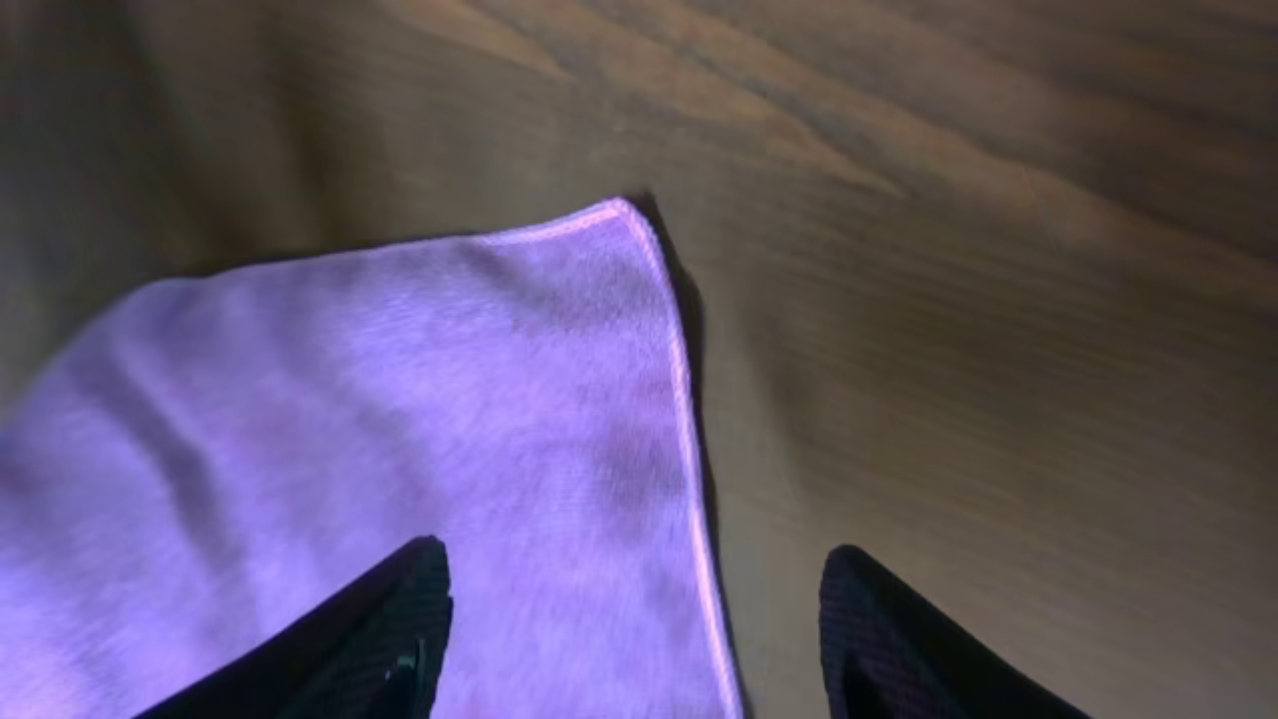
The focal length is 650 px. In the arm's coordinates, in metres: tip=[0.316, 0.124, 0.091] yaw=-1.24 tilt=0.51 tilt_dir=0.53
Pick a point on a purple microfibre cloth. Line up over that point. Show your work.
Purple microfibre cloth: pixel (304, 410)
Spot straight below the gripper: (671, 497)
Offset right in the picture ≈ -0.117 m
Offset up in the picture ≈ 0.025 m
Picture right, in the arm's axes = (cos(yaw), sin(yaw)) = (cos(-1.24), sin(-1.24)) = (0.325, -0.946)
Picture up, in the arm's axes = (-sin(yaw), cos(yaw)) = (0.946, 0.325)
Move = offset right × picture right + offset up × picture up = -0.117 × (0.325, -0.946) + 0.025 × (0.946, 0.325) = (-0.014, 0.119) m
Goal = tip + move = (0.316, 0.124) + (-0.014, 0.119) = (0.302, 0.243) m
Length of the move = √((-0.014)² + 0.119²) = 0.120 m
Lined up before moving (within 0.02 m)? 0.120 ≥ 0.02, so no
